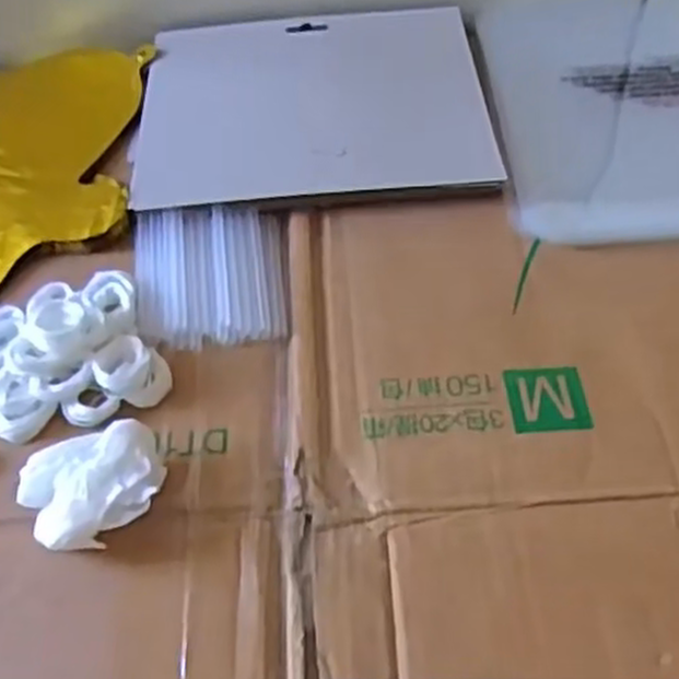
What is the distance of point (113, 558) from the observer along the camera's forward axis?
34.2 cm

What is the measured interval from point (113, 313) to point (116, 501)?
0.108m

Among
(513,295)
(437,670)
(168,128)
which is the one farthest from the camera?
(168,128)

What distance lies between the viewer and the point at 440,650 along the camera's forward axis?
0.321 metres

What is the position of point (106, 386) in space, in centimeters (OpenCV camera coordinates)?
(-10.2, 2.1, 38.5)

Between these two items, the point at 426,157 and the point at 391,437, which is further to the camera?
the point at 426,157

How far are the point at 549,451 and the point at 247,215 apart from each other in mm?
198

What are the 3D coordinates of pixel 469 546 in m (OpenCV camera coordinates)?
(0.051, 0.080, 0.343)

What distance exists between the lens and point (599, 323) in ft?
1.349

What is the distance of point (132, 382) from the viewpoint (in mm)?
386

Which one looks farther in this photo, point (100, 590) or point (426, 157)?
point (426, 157)

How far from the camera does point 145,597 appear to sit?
0.336 m

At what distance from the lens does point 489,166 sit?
457 mm

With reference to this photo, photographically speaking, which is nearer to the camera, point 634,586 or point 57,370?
point 634,586

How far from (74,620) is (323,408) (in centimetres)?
13.1

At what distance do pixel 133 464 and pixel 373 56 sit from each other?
0.968 ft

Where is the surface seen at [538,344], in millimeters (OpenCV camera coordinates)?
(92, 2, 404)

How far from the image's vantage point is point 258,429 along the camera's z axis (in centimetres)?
38.3

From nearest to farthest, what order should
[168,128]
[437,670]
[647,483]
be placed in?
[437,670], [647,483], [168,128]

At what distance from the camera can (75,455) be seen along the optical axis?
1.157ft

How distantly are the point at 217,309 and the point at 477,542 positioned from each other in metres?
0.164

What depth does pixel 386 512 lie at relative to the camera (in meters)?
0.354

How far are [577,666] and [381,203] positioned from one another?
248 mm
